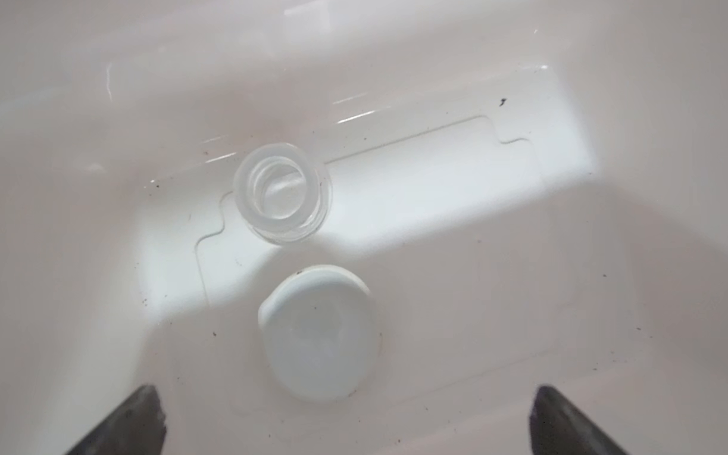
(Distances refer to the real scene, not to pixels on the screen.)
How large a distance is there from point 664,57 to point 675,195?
0.064m

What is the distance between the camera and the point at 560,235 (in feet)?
0.826

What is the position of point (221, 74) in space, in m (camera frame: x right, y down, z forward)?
(-0.060, -0.060, 0.158)

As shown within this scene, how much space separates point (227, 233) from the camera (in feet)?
0.775

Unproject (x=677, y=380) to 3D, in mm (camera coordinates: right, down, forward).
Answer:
(164, 73, 229)

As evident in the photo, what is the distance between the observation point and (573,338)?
0.825 feet

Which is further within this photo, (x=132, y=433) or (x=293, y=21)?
(x=293, y=21)

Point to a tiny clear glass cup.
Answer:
[282,193]

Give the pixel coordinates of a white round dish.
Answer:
[316, 332]

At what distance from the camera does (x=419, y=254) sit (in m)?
0.245

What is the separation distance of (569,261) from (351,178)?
140 mm

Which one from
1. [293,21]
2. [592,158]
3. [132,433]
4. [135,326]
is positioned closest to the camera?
[132,433]

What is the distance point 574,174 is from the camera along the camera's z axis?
0.831ft

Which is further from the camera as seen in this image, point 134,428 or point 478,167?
point 478,167

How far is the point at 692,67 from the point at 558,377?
16.7cm

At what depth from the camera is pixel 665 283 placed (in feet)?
0.772

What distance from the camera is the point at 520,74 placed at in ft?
0.831

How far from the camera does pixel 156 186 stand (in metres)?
0.233

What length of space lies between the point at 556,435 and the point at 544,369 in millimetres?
177
